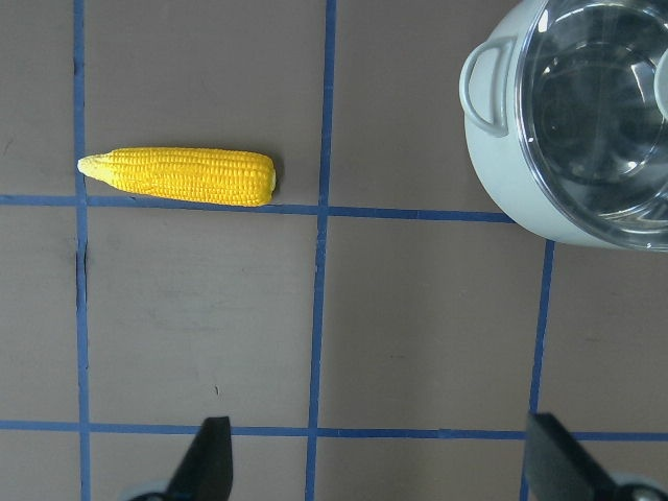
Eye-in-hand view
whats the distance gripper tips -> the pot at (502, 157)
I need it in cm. Roughly 29.3 cm.
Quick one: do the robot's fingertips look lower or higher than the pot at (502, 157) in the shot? Lower.
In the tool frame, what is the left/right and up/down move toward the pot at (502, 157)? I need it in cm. 12.2 cm right, 11.0 cm up.
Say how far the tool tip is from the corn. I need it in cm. Roughly 34.1 cm.
